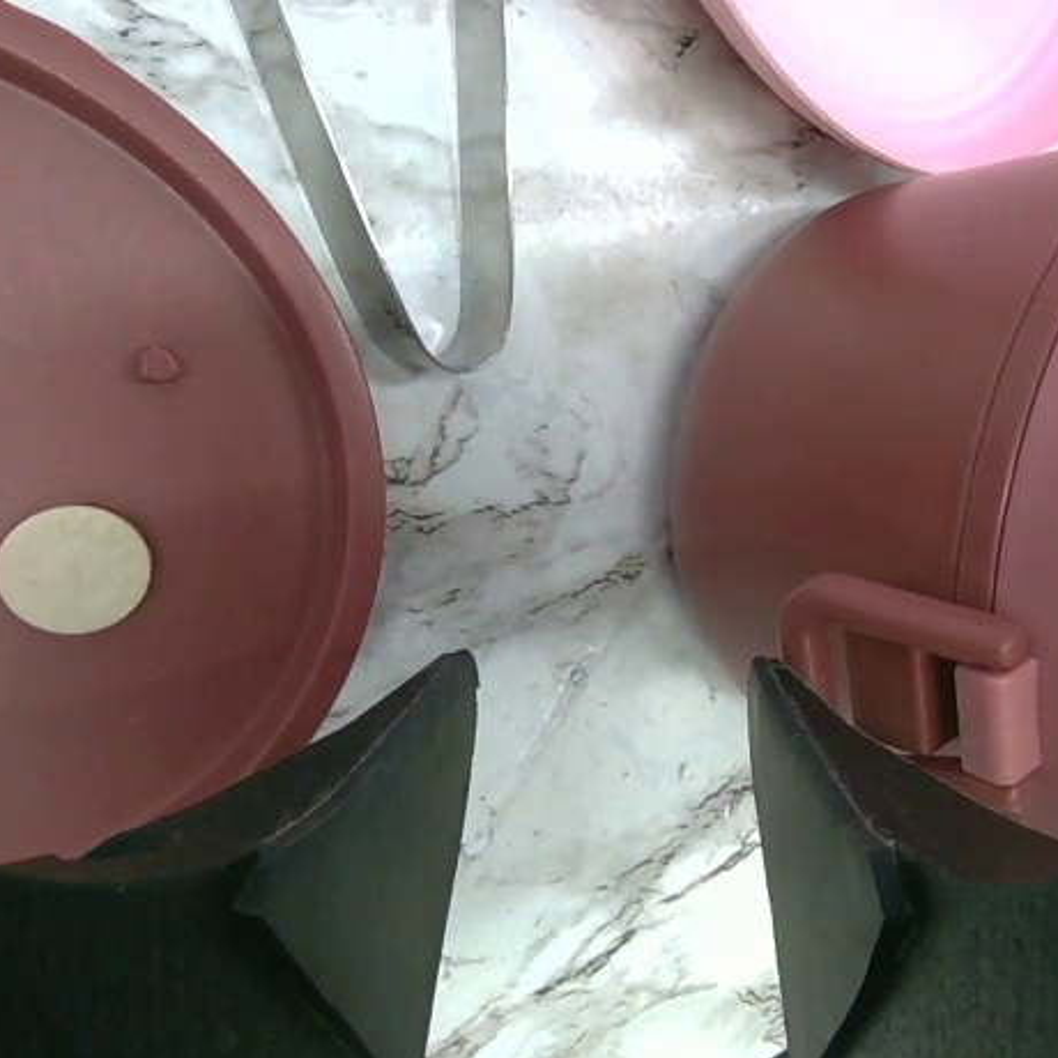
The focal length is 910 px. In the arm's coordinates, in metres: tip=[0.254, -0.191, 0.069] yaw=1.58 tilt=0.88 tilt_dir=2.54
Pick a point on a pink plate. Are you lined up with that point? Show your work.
Pink plate: pixel (937, 86)
Spot straight below the gripper: (469, 608)
Error right in the picture ~ 0.131 m
Error up in the picture ~ 0.126 m
Picture right, in the arm's axes = (cos(yaw), sin(yaw)) = (cos(1.58), sin(1.58)) = (-0.009, 1.000)
Picture up, in the arm's axes = (-sin(yaw), cos(yaw)) = (-1.000, -0.009)
Move = error right * picture right + error up * picture up = 0.131 * (-0.009, 1.000) + 0.126 * (-1.000, -0.009) = (-0.127, 0.130) m
New position = tip + move = (0.254, -0.191) + (-0.127, 0.130) = (0.127, -0.061) m
Length of the move = sqrt((-0.127)**2 + 0.130**2) = 0.182 m
Lined up (within 0.02 m)? 0.182 >= 0.02, so no
